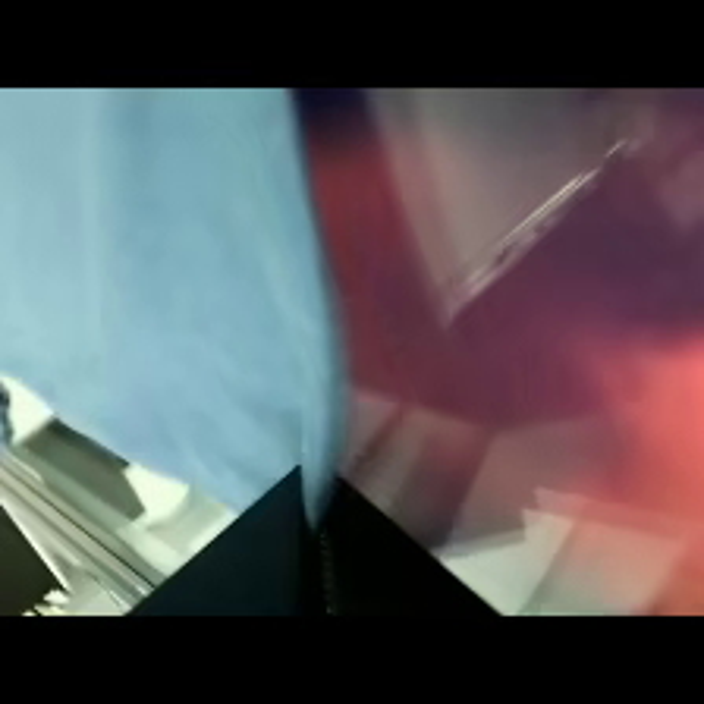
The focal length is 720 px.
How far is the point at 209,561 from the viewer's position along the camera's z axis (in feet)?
0.448

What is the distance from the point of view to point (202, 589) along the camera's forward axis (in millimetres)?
130

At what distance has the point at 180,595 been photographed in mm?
129

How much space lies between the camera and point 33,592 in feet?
2.379
